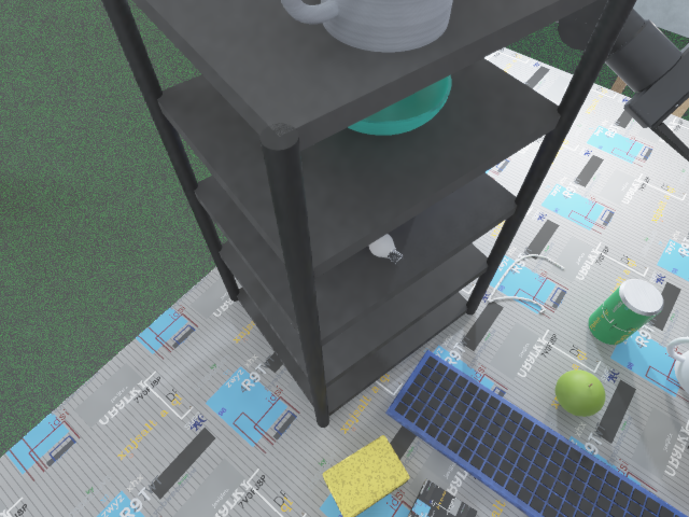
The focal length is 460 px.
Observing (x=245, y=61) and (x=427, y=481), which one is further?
(x=427, y=481)

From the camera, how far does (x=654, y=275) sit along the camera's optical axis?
884 mm

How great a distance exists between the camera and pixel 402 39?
281 millimetres

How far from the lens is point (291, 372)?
29.94 inches

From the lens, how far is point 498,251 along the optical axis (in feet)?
2.194

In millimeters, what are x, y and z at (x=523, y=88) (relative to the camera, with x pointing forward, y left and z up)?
(493, -193, 182)

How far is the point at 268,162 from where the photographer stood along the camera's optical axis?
24.9cm

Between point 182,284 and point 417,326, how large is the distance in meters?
1.413

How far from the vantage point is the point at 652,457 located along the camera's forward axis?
2.307ft

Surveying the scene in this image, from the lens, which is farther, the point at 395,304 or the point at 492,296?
the point at 492,296

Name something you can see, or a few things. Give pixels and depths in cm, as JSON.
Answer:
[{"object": "keyboard", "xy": [514, 449], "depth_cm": 69.6}, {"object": "sponge", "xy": [365, 477], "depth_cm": 65.5}, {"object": "bulb", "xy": [387, 249], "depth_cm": 52.3}]

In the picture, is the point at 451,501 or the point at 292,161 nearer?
the point at 292,161

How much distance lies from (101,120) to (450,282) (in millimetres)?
2517

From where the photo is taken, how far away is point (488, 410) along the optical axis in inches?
28.55

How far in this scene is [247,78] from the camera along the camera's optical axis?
10.74 inches

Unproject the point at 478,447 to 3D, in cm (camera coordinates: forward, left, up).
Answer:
(69.5, -20.3, -28.6)

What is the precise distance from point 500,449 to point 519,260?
1.205ft

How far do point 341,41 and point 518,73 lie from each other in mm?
1112
